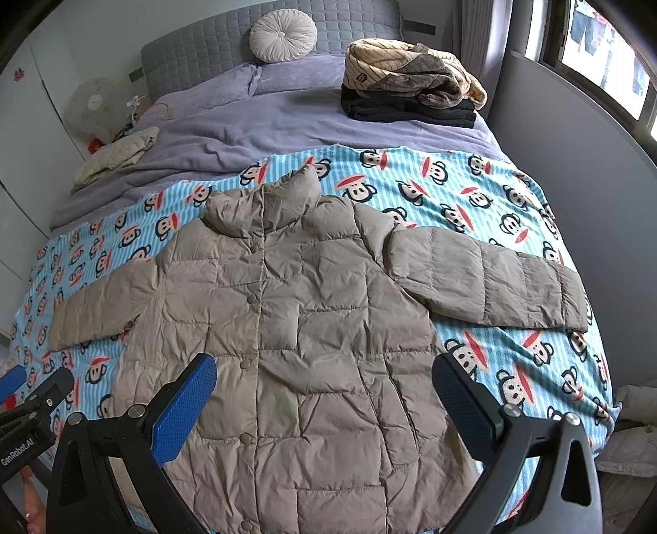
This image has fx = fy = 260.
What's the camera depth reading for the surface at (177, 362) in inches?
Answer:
13.0 inches
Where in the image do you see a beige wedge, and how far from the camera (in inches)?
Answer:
This image doesn't seem to have a beige wedge in it.
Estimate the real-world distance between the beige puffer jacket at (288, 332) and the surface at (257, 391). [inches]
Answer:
3.7 inches
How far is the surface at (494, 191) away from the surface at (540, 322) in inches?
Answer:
13.1 inches
